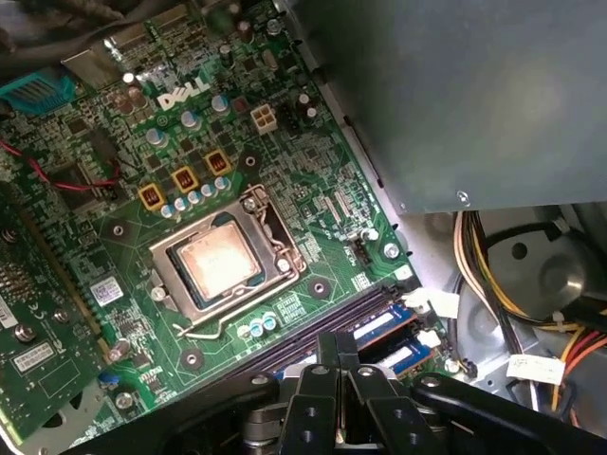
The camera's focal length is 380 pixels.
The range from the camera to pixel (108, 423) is 19.0 centimeters.
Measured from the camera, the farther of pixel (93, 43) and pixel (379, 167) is pixel (379, 167).
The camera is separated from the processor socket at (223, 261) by 18.9 centimeters.
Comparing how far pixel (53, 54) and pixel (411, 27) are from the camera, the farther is pixel (53, 54).
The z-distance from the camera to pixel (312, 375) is 11.0 centimeters.
